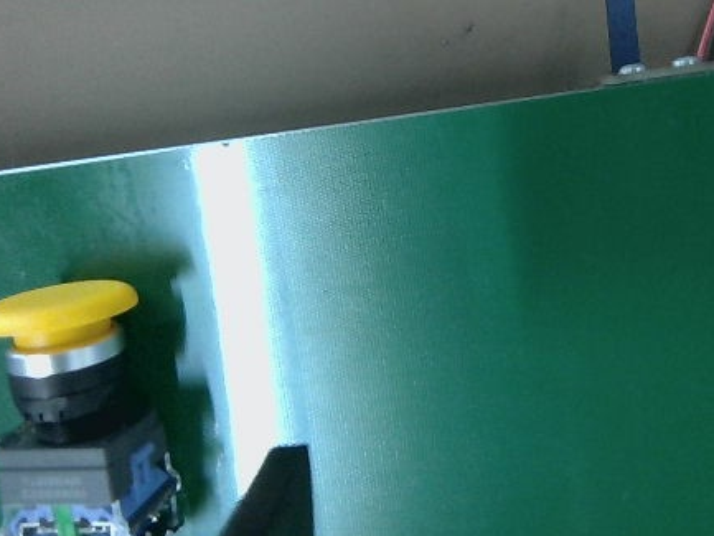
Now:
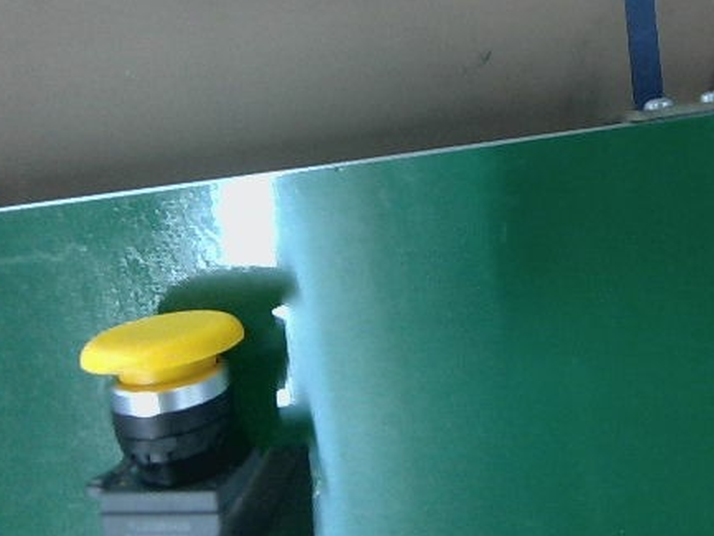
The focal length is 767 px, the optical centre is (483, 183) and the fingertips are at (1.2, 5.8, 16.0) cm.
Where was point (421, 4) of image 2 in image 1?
out of view
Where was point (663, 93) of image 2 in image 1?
[640, 60]
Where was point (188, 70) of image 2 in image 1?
[176, 41]
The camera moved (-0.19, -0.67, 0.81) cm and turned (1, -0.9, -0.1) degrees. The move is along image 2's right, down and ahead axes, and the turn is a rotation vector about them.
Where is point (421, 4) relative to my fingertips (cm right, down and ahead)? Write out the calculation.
Match in image 1: out of view, so can't triangulate
Depth ≈ 27.7 cm
Right of the camera = (x - centre x) × depth / focal length = (421 - 483) × 27.7 / 767 = -2.2 cm
Down from the camera = (y - centre y) × depth / focal length = (4 - 183) × 27.7 / 767 = -6.5 cm
From the fingertips = (right, down, depth) - fingertips = (-2.2, -6.5, 27.7) - (1.2, 5.8, 16.0) = (-3.4, -12.3, 11.7) cm
If I closed now, would that point be between the fingertips? no
